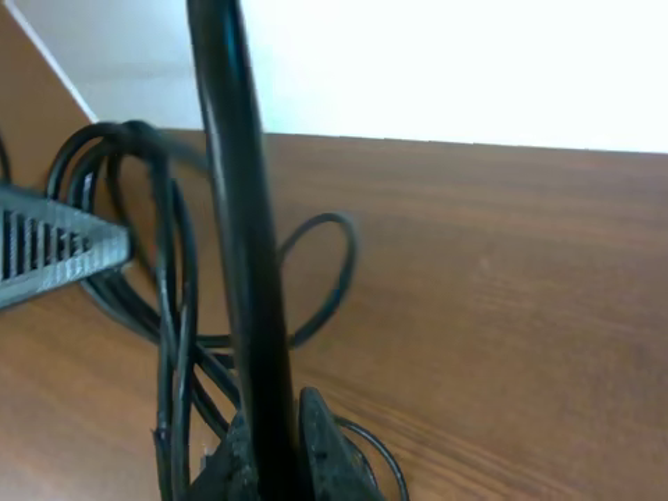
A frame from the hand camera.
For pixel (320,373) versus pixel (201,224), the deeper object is pixel (201,224).
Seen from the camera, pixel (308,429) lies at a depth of 2.9 inches.
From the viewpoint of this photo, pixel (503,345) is 17.4 inches away.
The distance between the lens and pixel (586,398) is 15.6 inches.
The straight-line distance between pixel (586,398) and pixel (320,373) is 9.2 inches.
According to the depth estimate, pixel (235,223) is 2.5 inches from the camera.
